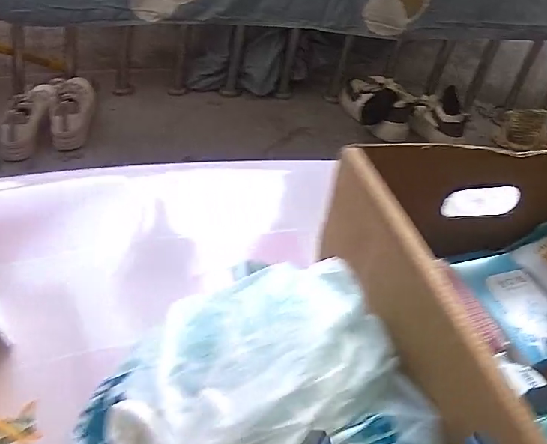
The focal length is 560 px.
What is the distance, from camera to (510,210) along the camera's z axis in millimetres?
480

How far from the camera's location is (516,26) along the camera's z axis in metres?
1.449

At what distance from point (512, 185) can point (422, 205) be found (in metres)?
0.090

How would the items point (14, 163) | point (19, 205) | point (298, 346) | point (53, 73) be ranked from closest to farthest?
point (298, 346) → point (19, 205) → point (14, 163) → point (53, 73)

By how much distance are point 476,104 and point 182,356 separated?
1598 millimetres

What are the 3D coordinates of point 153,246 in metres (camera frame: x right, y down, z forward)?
(-0.098, 0.018, 0.452)

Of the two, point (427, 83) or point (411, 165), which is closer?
point (411, 165)

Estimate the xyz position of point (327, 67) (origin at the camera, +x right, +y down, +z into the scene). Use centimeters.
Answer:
(13.8, -44.3, 156.5)

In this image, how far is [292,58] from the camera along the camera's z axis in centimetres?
150.4

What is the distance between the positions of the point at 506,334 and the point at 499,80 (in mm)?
1456

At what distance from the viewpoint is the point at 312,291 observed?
286 millimetres

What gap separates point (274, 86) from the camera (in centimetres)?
154.4

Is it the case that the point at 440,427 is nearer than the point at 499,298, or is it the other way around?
the point at 440,427

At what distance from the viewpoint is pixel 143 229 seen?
465mm

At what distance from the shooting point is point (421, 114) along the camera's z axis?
4.843 ft

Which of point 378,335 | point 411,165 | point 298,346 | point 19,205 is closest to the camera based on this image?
point 298,346

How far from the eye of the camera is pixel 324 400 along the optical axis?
0.245m

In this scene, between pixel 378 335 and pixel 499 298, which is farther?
pixel 499 298

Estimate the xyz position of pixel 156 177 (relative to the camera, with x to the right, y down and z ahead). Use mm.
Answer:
(-110, -43, 516)

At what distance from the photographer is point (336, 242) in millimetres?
402

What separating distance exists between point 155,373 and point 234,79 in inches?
51.66

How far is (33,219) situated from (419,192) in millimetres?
329

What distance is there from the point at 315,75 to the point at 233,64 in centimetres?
24.7
